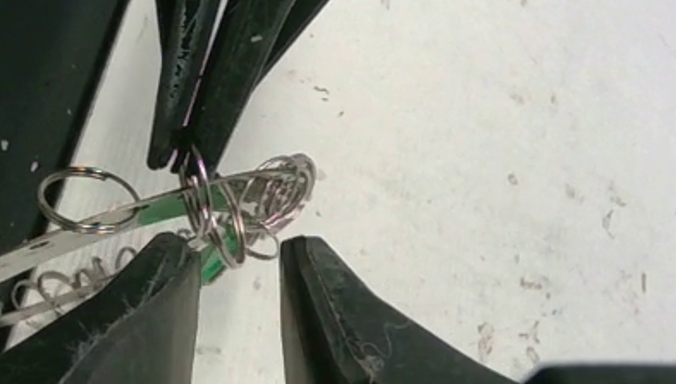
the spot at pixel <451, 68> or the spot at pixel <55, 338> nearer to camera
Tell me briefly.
the spot at pixel <55, 338>
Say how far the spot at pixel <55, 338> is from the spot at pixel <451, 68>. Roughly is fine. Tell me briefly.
Best guess: 39 cm.
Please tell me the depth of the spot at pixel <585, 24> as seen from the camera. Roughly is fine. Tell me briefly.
Somewhere near 54 cm.
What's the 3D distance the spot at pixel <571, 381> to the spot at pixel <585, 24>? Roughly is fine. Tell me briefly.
That's roughly 54 cm.
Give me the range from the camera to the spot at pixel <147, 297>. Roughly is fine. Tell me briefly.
That's 10 cm.
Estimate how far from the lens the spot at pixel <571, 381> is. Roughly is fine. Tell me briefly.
4 cm, roughly.
